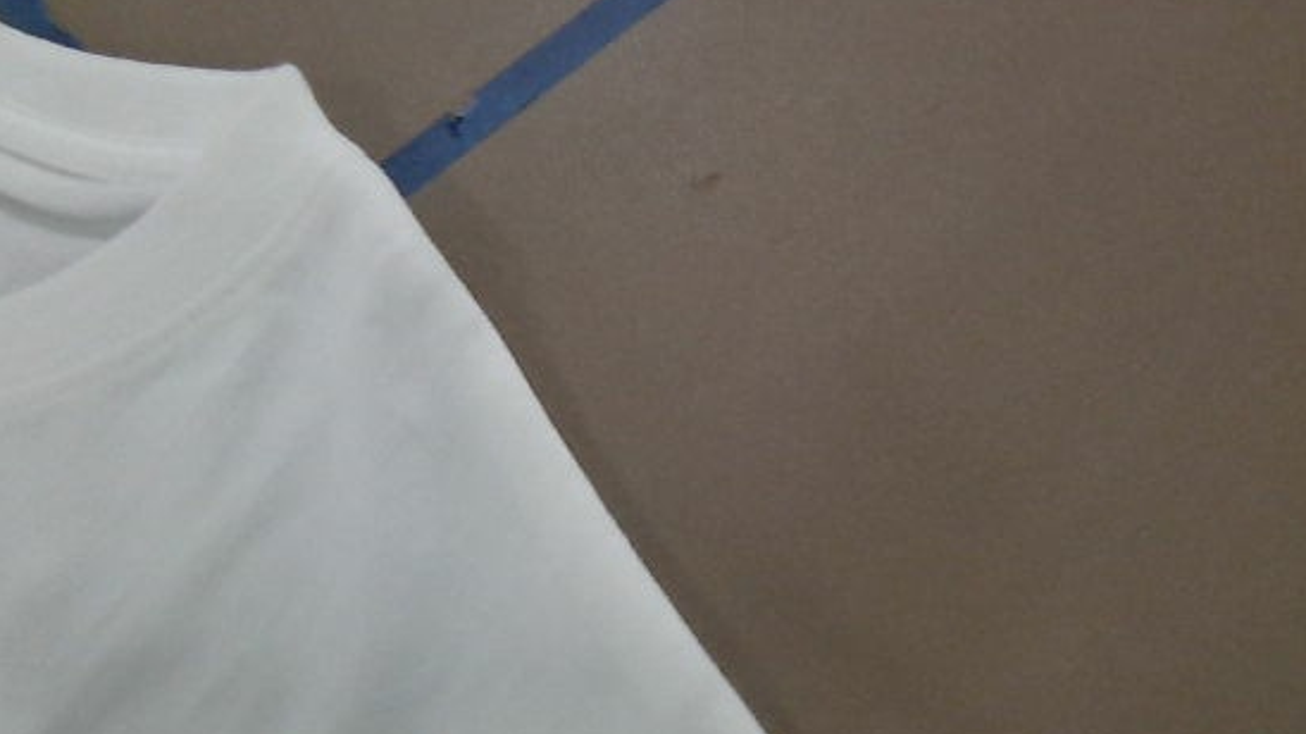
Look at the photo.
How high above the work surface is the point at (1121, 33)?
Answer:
0 millimeters
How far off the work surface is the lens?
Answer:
175 millimeters
